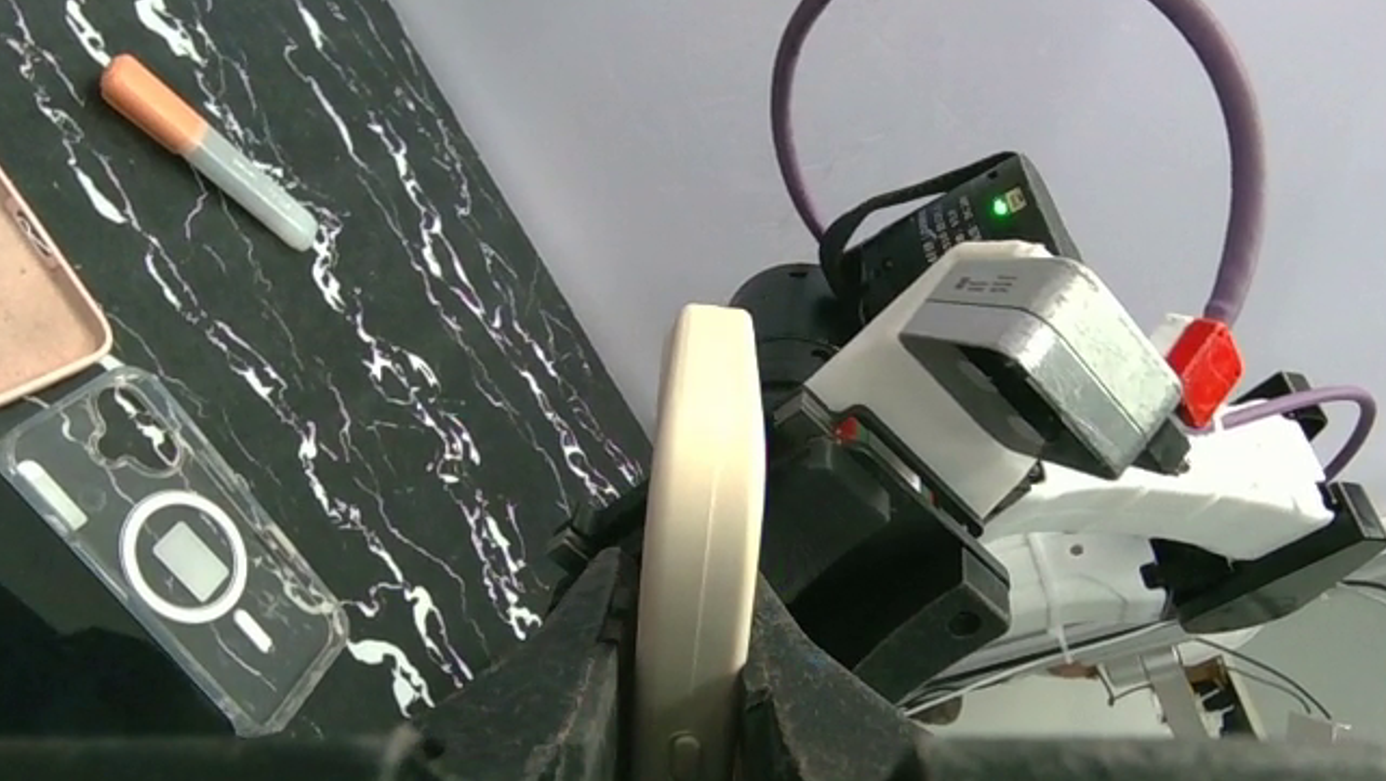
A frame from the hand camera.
- the case @ column 113, row 464 actual length: 0.153 meters
- estimated depth of the case @ column 113, row 464: 0.364 meters
